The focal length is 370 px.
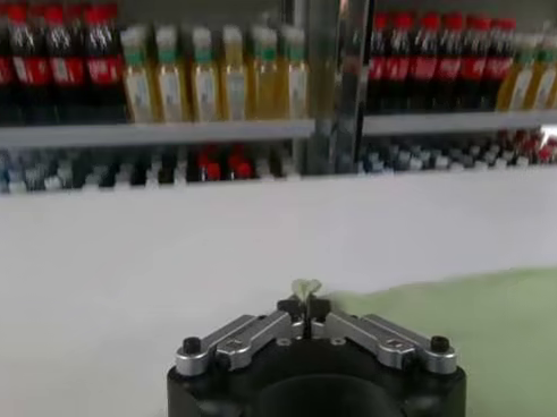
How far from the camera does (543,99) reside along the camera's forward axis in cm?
102.7

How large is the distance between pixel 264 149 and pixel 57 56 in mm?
565

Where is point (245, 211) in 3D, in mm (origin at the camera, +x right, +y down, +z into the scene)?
(-30, 3, 338)

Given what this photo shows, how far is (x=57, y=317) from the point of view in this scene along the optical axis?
0.717 feet

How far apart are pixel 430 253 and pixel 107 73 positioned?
0.780 metres

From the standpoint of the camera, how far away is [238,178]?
95.5 cm

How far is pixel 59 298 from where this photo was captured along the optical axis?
0.764 ft

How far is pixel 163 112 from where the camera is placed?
0.860 meters

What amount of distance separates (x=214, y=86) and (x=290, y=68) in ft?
0.598

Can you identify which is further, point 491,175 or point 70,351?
point 491,175

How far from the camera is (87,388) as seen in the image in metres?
0.179

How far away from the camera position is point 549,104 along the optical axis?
104.2 cm

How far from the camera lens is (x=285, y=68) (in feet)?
2.873

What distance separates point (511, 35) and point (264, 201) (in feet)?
3.091

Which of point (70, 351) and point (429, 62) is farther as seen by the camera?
point (429, 62)

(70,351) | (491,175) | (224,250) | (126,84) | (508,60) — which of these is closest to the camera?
(70,351)

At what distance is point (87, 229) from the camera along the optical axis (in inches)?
11.98

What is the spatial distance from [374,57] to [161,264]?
2.666 ft

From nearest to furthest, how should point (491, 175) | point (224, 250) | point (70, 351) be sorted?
point (70, 351)
point (224, 250)
point (491, 175)

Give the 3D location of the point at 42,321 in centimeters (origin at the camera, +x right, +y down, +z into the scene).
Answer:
(-13.7, 6.6, 21.5)

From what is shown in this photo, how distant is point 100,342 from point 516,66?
3.799 feet

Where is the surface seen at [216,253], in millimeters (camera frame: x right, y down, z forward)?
(-47, 34, 280)

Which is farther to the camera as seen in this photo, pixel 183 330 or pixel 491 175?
pixel 491 175
